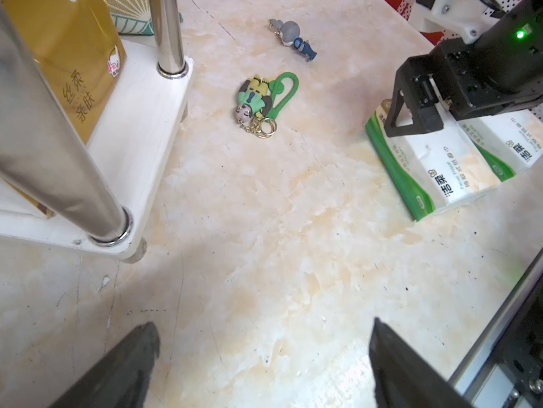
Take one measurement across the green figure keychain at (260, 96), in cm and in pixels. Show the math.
Physical size ≈ 5.9 cm
Endpoints: (241, 87), (282, 108)
Size in the image = sqrt((282 - 241)^2 + (108 - 87)^2) = 46 px
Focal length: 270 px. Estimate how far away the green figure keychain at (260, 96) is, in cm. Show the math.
Distance from the camera = focal length * physical size / size in the image = 270 * 5.9 / 46 = 34.6 cm
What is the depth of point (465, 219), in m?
0.33
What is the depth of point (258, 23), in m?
0.42
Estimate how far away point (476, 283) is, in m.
0.29
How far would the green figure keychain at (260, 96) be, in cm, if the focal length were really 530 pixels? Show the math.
Distance from the camera = focal length * physical size / size in the image = 530 * 5.9 / 46 = 68.0 cm
